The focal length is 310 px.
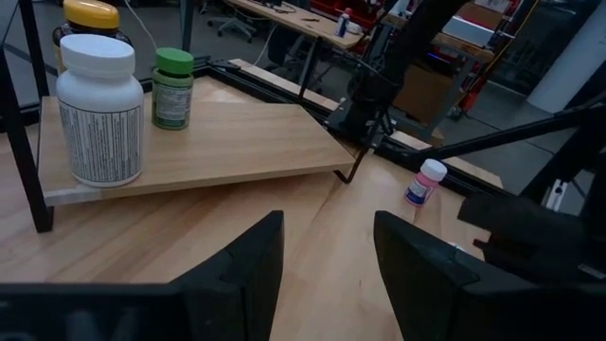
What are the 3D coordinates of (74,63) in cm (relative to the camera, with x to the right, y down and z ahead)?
(-17.9, -8.5, 23.5)

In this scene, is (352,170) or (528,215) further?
(352,170)

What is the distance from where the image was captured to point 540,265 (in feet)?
0.485

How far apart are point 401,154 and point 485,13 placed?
91.02 inches

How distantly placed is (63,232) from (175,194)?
4.62 inches

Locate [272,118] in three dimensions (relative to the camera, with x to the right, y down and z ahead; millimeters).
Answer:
(-57, -93, 529)

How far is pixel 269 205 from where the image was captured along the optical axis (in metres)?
0.420

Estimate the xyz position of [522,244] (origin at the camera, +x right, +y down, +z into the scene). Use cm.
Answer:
(10.8, 3.6, 15.1)

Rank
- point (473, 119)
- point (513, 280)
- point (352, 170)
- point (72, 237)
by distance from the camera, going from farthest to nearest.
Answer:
1. point (473, 119)
2. point (352, 170)
3. point (72, 237)
4. point (513, 280)

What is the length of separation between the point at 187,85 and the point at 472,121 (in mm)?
4045

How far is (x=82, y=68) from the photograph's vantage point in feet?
0.777

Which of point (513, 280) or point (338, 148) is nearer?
point (513, 280)

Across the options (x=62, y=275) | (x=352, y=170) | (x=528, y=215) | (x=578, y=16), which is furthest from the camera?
(x=578, y=16)

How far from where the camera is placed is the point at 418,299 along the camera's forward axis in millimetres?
75

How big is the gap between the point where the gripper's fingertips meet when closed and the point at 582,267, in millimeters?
131

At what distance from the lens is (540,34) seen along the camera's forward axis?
472.1 cm

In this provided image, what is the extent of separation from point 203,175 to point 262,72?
1.710ft

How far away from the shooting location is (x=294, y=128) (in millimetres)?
522

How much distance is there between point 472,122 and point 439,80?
1.980 meters

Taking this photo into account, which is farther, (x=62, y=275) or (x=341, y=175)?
(x=341, y=175)

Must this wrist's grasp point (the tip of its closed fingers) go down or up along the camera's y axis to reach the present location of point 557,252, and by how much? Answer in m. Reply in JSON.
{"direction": "down", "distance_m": 0.019}

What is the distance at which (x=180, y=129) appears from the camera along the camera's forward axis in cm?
41.8

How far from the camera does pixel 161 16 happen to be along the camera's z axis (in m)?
3.423

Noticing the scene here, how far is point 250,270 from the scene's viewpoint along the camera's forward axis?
0.064 m

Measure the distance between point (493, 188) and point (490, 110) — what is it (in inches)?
181.41

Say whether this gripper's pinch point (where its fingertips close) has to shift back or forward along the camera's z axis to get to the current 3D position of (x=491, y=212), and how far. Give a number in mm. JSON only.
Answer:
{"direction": "forward", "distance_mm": 52}

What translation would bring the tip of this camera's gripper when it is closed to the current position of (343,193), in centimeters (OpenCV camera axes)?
(5.1, 1.4, 38.3)
